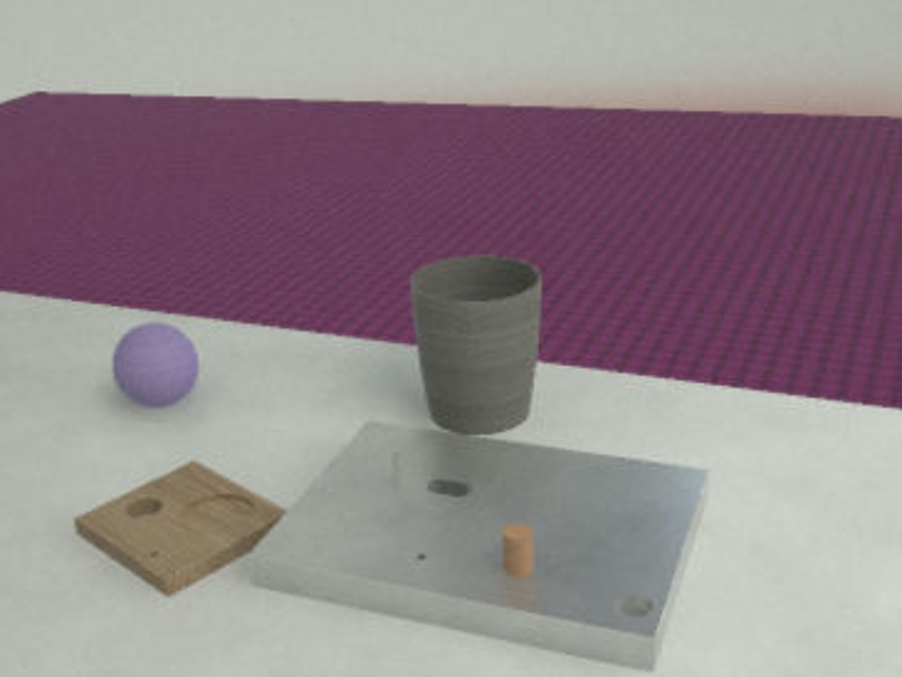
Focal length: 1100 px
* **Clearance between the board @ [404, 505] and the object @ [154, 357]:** 0.133 meters
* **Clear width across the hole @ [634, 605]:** 0.015 meters
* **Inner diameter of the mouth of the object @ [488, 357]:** 0.075 meters
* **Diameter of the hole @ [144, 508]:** 0.020 meters
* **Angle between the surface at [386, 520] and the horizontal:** 0°
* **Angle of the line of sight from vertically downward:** 66°
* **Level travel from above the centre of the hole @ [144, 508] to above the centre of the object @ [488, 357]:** 0.223 meters
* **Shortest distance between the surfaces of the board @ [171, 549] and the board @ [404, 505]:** 0.004 meters
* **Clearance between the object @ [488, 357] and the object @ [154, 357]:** 0.150 meters
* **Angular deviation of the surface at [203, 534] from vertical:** 82°
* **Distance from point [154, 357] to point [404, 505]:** 0.219 meters
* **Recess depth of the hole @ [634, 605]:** 0.007 meters
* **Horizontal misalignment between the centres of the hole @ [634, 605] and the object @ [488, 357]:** 0.234 meters
